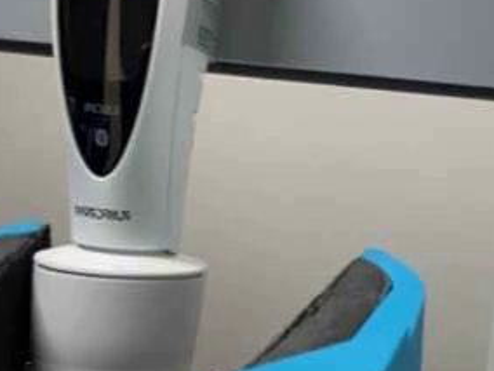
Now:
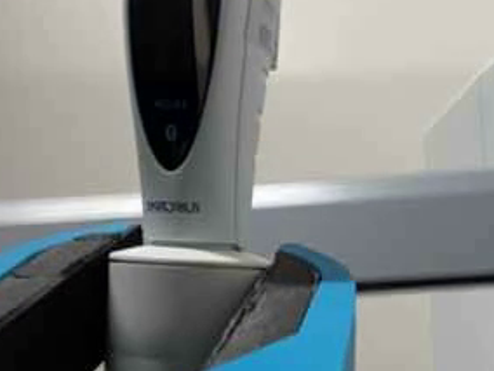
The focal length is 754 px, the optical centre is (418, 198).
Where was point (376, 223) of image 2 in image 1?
out of view
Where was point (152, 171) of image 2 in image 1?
moved
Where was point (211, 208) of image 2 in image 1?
moved
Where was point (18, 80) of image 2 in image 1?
out of view
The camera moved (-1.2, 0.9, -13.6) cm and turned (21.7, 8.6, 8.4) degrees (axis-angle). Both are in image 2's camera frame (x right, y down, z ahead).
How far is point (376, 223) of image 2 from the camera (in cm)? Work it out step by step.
Match in image 1: out of view, so can't triangulate
Depth ≈ 32.6 cm
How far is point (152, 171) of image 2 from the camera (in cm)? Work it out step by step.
Match in image 1: it moved, so can't triangulate
Depth ≈ 12.6 cm
